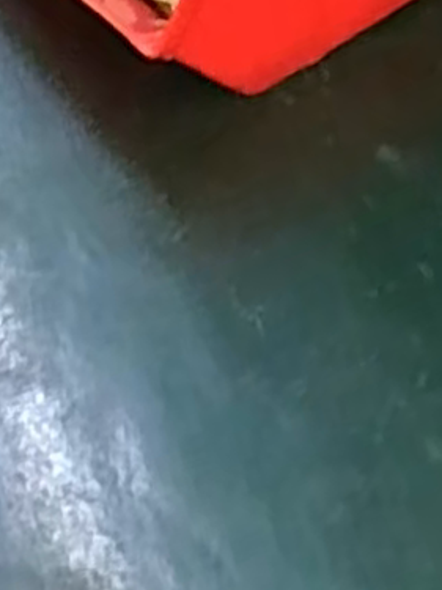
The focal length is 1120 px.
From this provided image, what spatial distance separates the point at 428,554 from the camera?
22.7 centimetres

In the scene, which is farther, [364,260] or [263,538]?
[364,260]

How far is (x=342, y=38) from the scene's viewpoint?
0.925 ft

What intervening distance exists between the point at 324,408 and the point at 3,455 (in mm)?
68

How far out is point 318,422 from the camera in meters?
0.24

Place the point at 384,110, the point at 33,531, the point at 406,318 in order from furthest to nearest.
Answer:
the point at 384,110, the point at 406,318, the point at 33,531

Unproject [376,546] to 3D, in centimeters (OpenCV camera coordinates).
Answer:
(3.0, 4.8, 22.8)

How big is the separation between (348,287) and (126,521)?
7.1 centimetres

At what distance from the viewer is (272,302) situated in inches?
10.00

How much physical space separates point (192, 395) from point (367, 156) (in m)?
0.08

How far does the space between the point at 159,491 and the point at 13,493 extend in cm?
3.0

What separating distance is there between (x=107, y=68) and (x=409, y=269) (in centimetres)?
9.5

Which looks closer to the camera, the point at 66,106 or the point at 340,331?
the point at 340,331

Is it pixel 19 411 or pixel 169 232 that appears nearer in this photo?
pixel 19 411

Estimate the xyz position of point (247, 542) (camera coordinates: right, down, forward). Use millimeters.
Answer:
(5, 48, 228)

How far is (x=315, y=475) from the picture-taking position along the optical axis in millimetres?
235

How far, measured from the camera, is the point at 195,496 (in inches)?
9.15

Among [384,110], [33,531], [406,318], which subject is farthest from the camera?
[384,110]

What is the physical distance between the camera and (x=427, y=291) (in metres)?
0.26

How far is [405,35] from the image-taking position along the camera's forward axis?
294 millimetres

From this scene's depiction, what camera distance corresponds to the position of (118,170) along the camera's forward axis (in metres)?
0.27

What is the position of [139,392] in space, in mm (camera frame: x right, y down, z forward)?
(-18, 21, 243)

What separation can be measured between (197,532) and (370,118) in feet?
0.37
